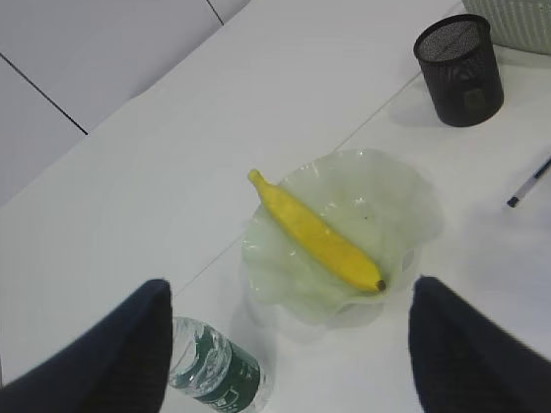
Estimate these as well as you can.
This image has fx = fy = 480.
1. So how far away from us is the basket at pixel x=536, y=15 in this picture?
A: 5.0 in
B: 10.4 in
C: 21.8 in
C: 21.8 in
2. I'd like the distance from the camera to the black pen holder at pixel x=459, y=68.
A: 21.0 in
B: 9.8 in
A: 21.0 in
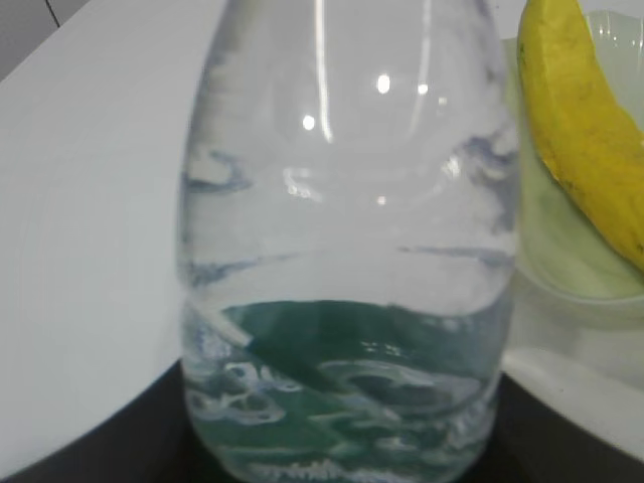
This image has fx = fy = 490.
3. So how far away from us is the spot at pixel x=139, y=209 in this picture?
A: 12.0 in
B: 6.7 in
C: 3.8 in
A: 12.0 in
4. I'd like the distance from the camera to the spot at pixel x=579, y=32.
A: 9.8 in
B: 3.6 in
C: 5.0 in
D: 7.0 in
A: 9.8 in
